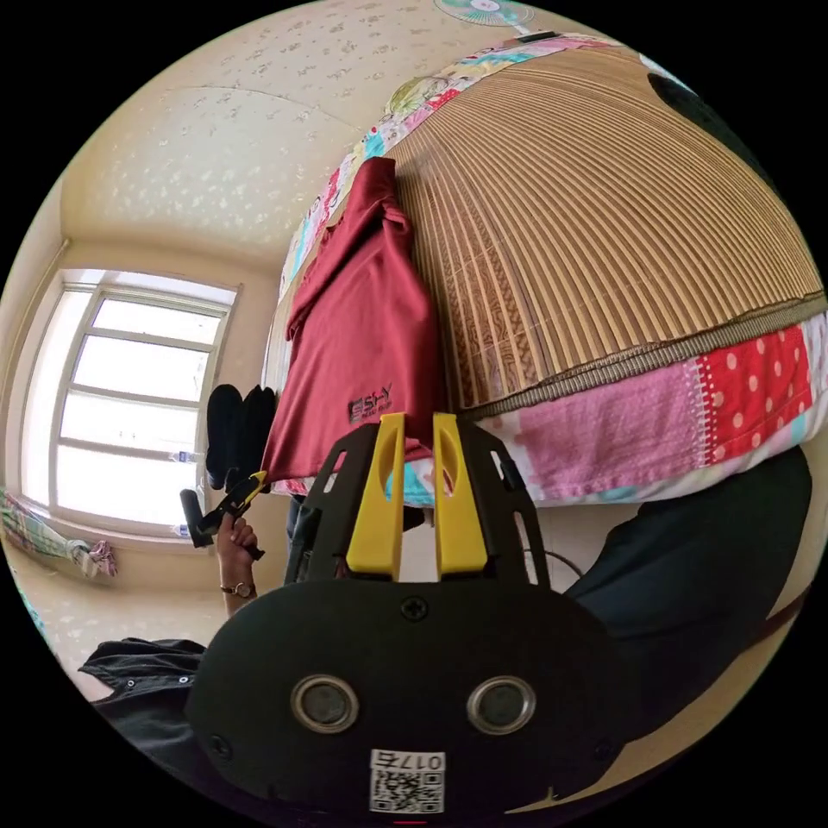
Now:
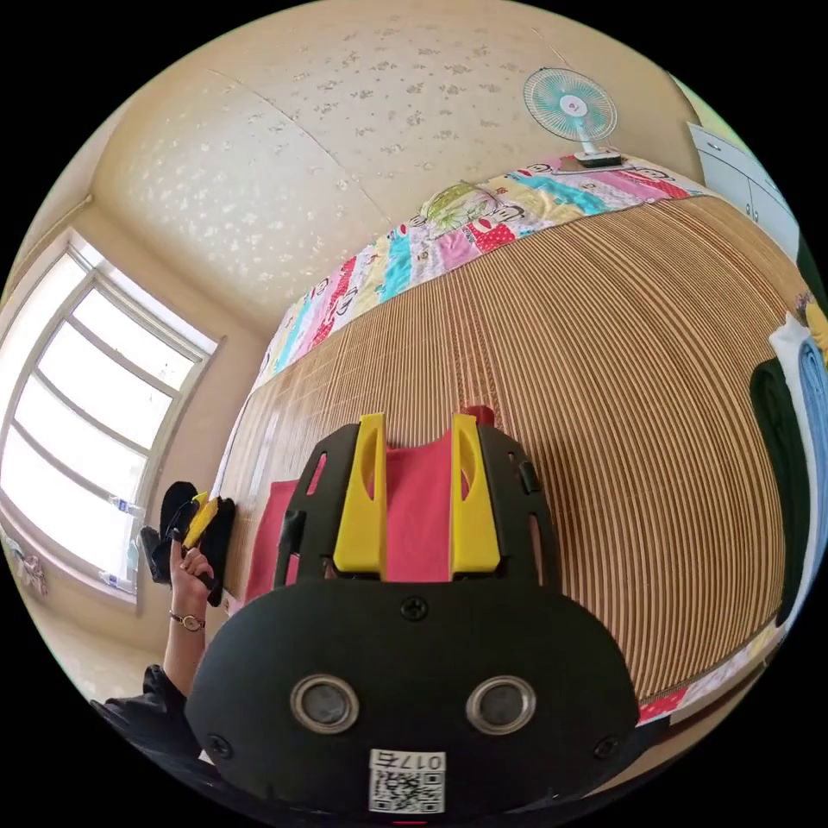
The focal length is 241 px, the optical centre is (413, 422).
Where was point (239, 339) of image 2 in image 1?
[253, 283]
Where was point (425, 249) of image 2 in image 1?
[394, 132]
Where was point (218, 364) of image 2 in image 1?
[240, 310]
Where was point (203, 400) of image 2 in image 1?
[235, 343]
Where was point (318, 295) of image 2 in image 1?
[314, 212]
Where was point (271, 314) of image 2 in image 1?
[276, 249]
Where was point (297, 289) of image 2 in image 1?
[295, 218]
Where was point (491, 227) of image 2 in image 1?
[442, 94]
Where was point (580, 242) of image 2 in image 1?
out of view
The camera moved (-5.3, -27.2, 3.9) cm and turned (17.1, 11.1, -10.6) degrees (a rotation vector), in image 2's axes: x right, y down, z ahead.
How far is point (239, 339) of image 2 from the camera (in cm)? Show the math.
In image 1: (253, 283)
Lens distortion: too large to triangulate
Depth by eye ≈ 147.9 cm
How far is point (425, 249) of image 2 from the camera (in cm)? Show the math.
In image 1: (394, 132)
Lens distortion: too large to triangulate
Depth by eye ≈ 72.6 cm
